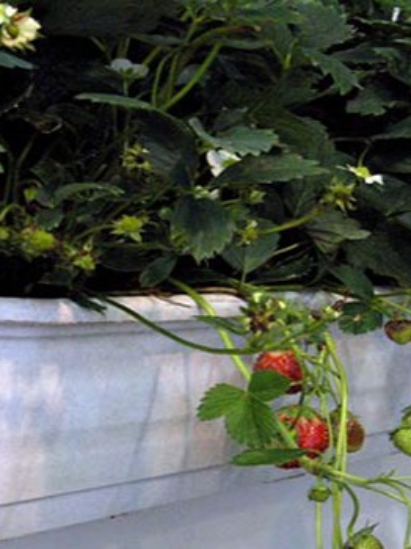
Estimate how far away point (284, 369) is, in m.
0.521
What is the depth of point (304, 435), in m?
0.530
